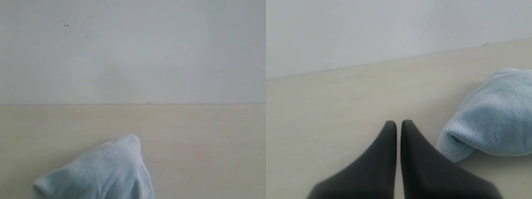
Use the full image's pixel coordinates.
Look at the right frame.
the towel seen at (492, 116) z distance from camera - 11 inches
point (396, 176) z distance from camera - 13 inches
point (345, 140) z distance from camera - 16 inches
